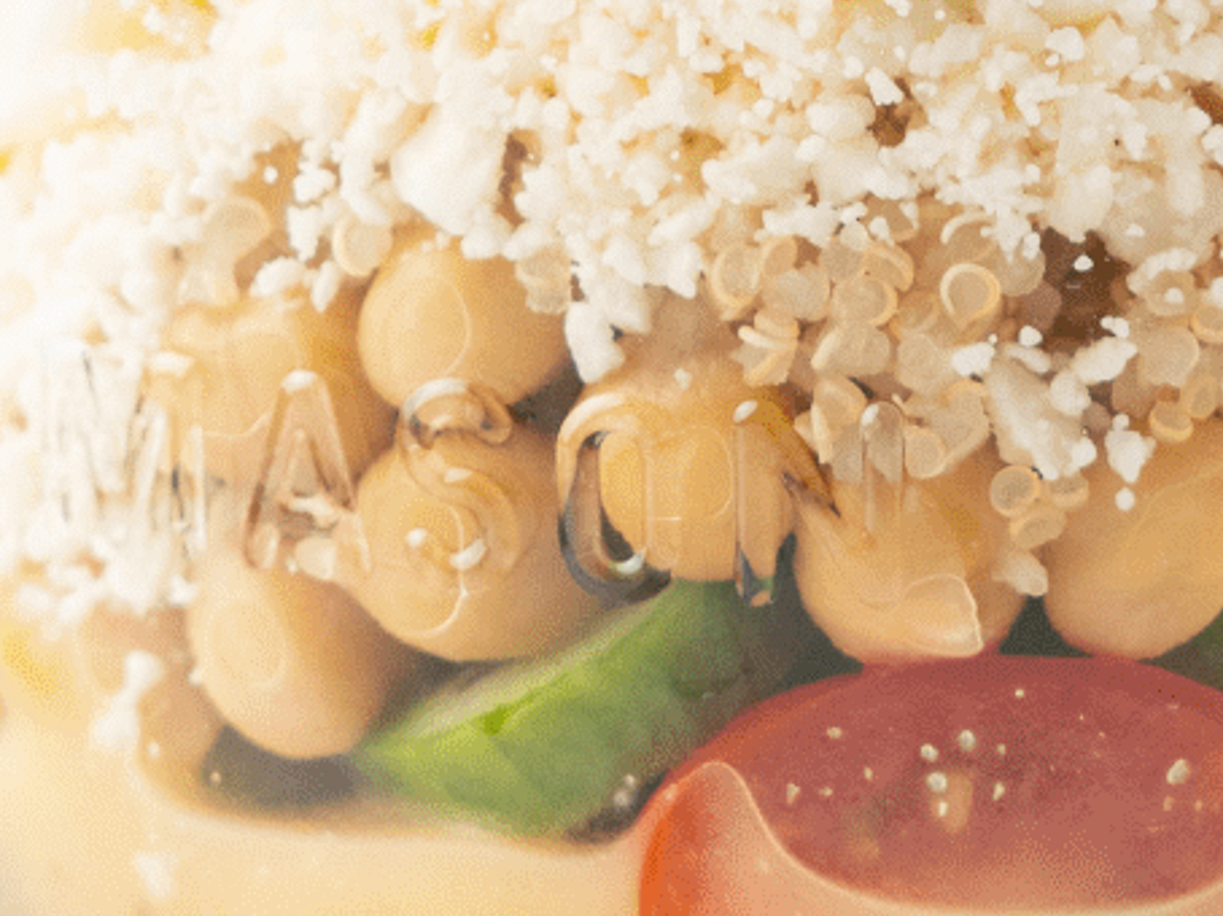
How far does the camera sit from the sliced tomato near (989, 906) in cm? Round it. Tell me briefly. Maybe 35 cm.
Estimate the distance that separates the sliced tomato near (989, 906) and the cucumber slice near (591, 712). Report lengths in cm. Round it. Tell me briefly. Just about 2 cm.
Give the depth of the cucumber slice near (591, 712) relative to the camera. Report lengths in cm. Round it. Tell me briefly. 35 cm.
